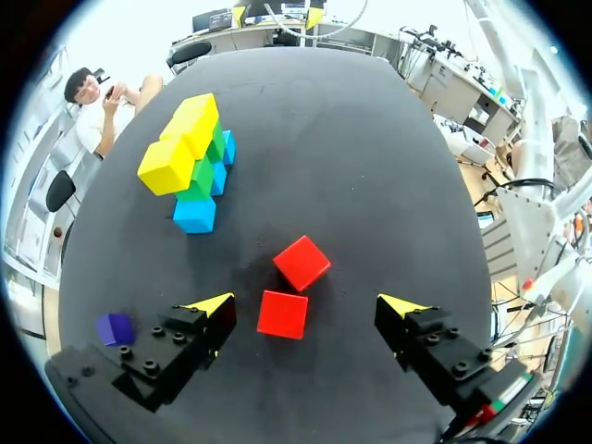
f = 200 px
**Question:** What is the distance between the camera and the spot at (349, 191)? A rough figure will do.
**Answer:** About 20 cm

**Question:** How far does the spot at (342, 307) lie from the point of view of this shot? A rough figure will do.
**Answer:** About 15 cm

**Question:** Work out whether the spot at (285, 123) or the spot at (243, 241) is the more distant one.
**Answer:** The spot at (285, 123)

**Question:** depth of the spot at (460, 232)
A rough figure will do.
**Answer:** About 19 cm

